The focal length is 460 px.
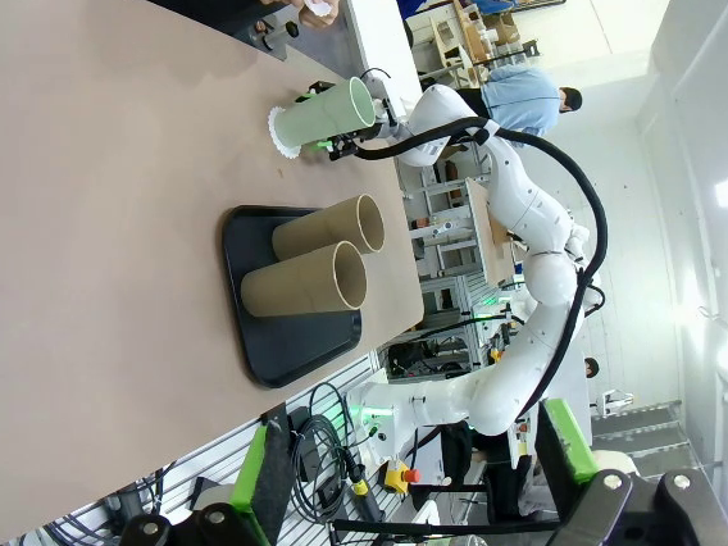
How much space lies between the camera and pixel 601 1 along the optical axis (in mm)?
3943

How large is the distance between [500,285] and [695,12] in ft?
8.03

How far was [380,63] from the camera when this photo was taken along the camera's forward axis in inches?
53.97

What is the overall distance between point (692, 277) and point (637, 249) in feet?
3.05

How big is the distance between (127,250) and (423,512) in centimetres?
114.9

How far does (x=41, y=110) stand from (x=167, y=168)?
0.609 ft

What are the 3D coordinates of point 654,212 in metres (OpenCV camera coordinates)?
(3.215, -0.695, 4.403)

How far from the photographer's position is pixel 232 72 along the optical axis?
67.9cm

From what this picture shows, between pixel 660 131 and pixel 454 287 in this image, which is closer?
pixel 454 287

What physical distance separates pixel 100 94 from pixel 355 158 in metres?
0.66

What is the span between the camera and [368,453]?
1094 mm

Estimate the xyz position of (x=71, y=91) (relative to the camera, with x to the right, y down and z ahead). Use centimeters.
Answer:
(-32.2, -19.9, 40.8)

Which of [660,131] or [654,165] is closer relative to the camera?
[660,131]

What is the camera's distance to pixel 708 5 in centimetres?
201.5

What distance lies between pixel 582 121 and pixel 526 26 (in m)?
1.28

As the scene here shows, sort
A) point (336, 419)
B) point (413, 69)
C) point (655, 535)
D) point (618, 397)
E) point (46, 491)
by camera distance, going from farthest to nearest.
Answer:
1. point (618, 397)
2. point (413, 69)
3. point (336, 419)
4. point (46, 491)
5. point (655, 535)

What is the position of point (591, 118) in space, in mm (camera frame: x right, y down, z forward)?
(2311, -1596, 4152)

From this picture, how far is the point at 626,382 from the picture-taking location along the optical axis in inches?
187.50

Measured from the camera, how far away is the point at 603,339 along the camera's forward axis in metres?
4.83

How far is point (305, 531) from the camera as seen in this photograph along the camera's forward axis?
0.84 metres

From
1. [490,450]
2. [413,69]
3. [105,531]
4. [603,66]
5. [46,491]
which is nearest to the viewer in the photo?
[46,491]

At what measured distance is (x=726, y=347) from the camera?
298.2 cm

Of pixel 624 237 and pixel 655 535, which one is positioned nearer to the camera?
pixel 655 535
